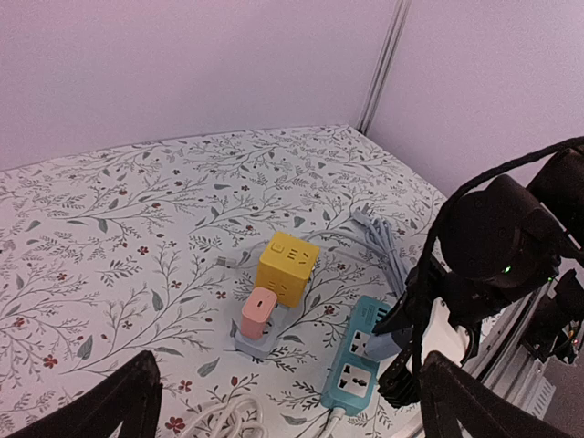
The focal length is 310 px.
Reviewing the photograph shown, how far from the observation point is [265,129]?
2.663ft

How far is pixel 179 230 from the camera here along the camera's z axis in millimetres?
466

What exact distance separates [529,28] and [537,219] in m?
0.705

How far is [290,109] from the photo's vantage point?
0.821 meters

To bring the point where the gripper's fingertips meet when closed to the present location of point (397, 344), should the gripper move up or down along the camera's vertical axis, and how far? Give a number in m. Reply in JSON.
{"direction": "down", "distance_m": 0.082}

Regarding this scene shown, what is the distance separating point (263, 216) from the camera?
21.05 inches

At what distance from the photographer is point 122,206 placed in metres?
0.476

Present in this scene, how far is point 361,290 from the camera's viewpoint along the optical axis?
450 mm

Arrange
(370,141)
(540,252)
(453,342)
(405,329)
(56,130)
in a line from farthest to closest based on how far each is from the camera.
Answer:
(370,141)
(56,130)
(405,329)
(453,342)
(540,252)

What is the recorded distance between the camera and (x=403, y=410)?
0.308 metres

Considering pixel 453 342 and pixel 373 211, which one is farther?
pixel 373 211

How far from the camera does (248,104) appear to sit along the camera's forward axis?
737 mm

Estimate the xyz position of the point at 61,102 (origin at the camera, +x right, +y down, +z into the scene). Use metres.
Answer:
(-0.447, -0.219, 0.473)

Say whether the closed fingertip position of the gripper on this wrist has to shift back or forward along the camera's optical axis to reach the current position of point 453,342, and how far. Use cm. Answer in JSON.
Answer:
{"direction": "forward", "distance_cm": 12.8}

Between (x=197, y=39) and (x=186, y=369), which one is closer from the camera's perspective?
(x=186, y=369)

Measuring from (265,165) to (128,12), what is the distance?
432 millimetres

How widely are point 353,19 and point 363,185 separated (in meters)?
0.462

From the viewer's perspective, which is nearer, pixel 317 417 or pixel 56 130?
pixel 317 417

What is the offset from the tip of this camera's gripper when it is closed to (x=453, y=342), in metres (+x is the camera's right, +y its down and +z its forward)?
(0.137, 0.054, 0.128)

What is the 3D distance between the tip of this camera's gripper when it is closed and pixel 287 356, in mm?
278

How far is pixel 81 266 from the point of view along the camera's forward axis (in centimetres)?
36.5

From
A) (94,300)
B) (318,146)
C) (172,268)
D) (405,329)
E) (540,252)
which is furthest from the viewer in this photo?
(318,146)

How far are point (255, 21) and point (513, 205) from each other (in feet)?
2.129

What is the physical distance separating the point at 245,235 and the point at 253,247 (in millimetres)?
28

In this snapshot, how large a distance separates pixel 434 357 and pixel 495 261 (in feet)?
0.333

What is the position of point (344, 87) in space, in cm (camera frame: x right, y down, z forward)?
(16.4, -37.9, 86.8)

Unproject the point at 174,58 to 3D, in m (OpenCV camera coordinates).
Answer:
(-0.237, -0.321, 0.560)
